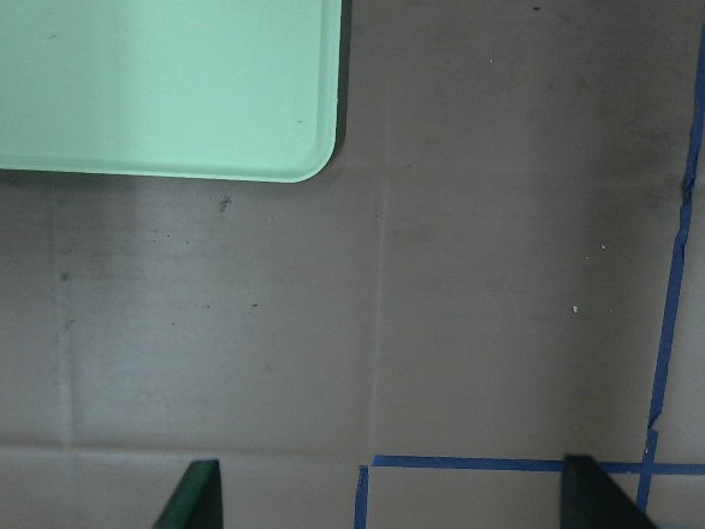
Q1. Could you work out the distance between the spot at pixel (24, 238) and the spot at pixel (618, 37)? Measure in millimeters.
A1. 469mm

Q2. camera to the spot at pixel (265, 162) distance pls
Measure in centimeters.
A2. I'd estimate 41.9cm.

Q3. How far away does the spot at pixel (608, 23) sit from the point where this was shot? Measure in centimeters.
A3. Estimated at 40.7cm.

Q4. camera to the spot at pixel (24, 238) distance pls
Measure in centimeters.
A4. Estimated at 42.8cm.

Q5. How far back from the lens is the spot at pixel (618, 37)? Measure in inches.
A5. That's 16.1in.

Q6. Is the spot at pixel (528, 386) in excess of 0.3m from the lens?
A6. yep

